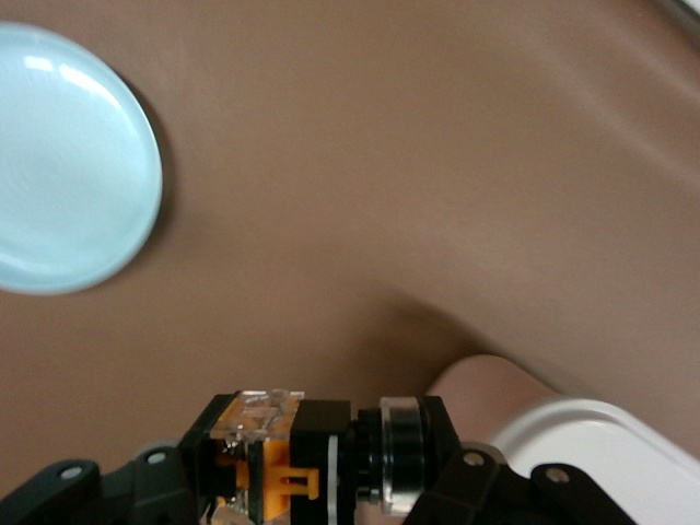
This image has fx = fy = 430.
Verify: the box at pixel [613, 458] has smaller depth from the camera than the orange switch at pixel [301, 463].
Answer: no
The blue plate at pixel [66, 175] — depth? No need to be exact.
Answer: 32cm
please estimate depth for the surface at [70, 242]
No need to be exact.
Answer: 33cm
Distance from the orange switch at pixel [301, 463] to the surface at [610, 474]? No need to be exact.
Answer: 23cm
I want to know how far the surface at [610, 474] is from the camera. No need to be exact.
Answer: 25cm
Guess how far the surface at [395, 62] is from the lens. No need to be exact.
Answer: 34cm
